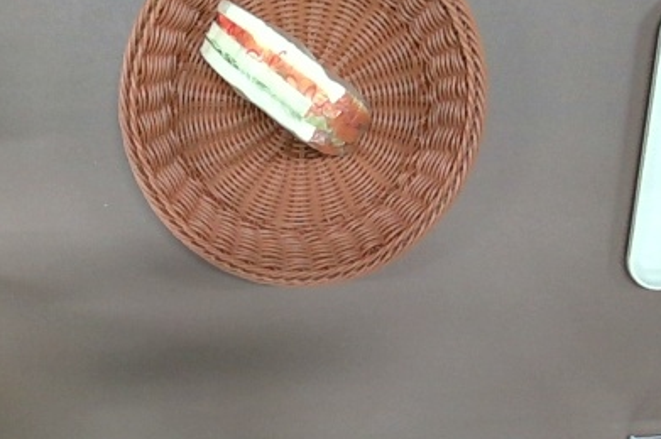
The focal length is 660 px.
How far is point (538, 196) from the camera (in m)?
0.613
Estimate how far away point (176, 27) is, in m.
0.526
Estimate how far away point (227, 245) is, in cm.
57.4
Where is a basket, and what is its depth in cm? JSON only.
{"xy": [229, 211], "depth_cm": 59.1}
